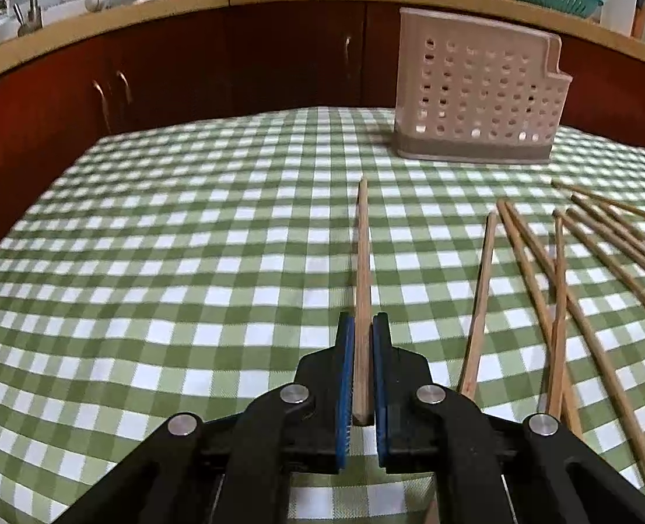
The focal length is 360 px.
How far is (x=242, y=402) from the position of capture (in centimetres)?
15.8

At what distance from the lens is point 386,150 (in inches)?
13.85

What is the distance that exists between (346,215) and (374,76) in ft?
1.874

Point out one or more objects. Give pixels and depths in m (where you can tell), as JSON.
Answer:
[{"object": "wooden chopstick", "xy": [363, 262]}, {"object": "perforated white utensil holder", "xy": [478, 93], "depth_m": 0.283}, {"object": "round table", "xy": [131, 268], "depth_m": 0.229}]

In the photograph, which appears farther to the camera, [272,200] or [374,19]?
[374,19]

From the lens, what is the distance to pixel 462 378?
157 millimetres

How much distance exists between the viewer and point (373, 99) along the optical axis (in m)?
0.733

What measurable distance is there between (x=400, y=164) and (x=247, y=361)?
9.41 inches

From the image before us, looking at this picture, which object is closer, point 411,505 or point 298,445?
point 298,445

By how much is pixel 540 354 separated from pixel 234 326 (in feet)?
0.550

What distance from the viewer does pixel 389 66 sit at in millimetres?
669

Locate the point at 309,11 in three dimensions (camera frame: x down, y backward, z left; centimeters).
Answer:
(-54.3, -64.8, 4.4)

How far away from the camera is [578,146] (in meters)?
0.386

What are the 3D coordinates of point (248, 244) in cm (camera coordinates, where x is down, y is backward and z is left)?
(-1.2, -24.5, 5.1)

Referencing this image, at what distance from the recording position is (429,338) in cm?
18.1

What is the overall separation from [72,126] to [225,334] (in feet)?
1.713

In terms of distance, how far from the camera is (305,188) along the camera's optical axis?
0.298m

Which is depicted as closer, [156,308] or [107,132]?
[156,308]
